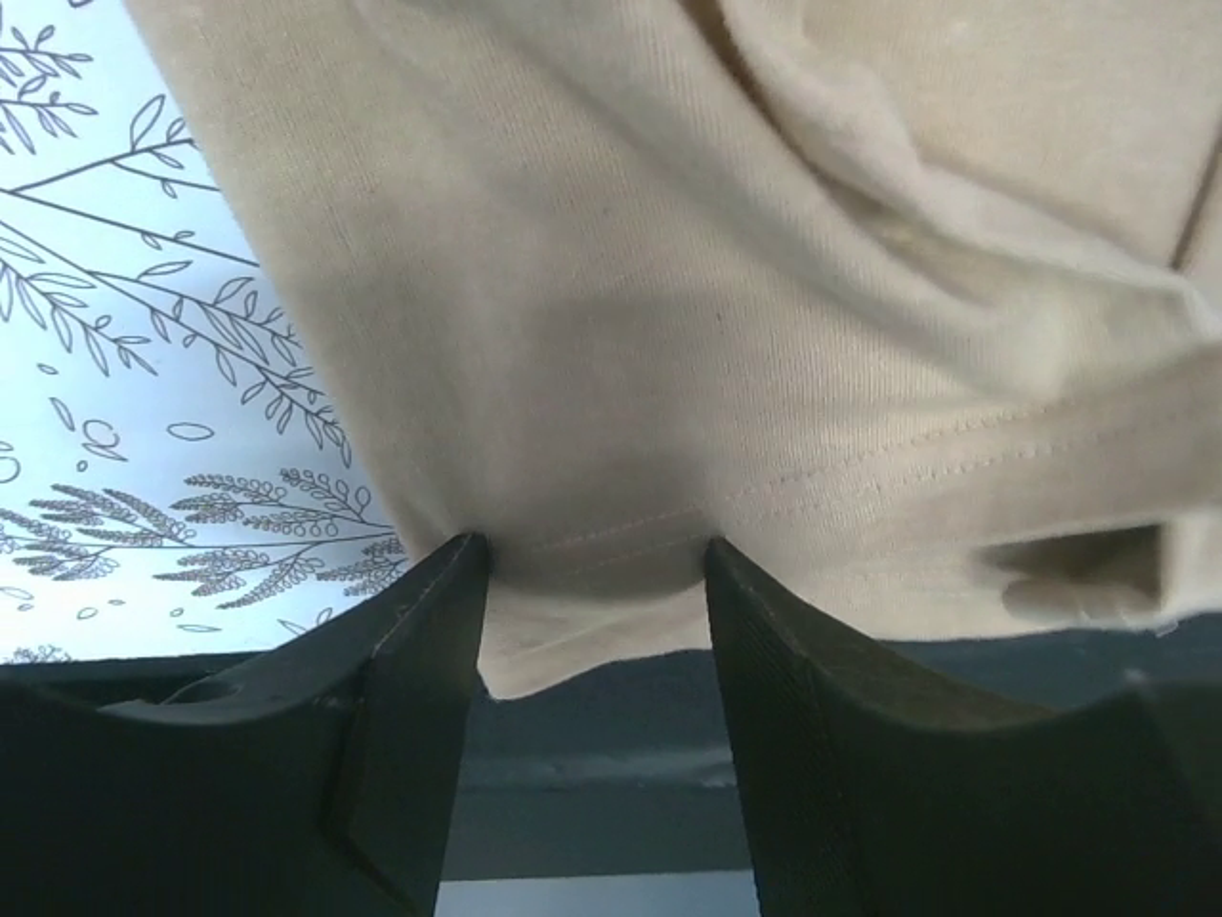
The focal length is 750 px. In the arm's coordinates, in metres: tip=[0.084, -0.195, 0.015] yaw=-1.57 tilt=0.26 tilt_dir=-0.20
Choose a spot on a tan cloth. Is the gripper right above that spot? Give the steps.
Tan cloth: pixel (799, 277)
Spot straight below the gripper: (589, 555)
Offset right in the image ≈ 0.031 m
Offset up in the image ≈ 0.060 m
Image right, in the arm's axes = (cos(yaw), sin(yaw)) = (cos(-1.57), sin(-1.57)) = (0.001, -1.000)
Image up, in the arm's axes = (-sin(yaw), cos(yaw)) = (1.000, 0.001)
Move = offset right × image right + offset up × image up = 0.031 × (0.001, -1.000) + 0.060 × (1.000, 0.001) = (0.060, -0.031) m
Target = tip + move = (0.084, -0.195) + (0.060, -0.031) = (0.144, -0.226) m
Distance to move = √(0.060² + (-0.031)²) = 0.068 m
Lined up (within 0.02 m)? 0.068 ≥ 0.02, so no
